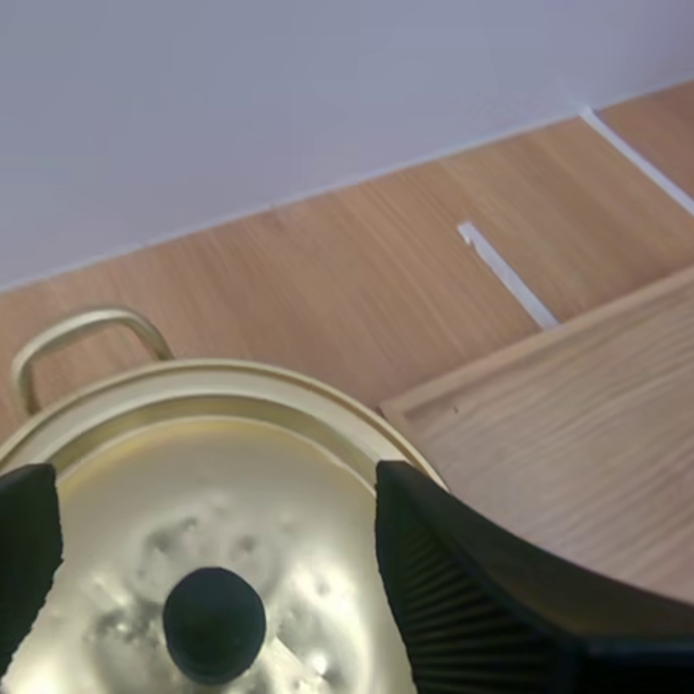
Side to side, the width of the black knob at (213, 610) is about 2.5 centimeters.
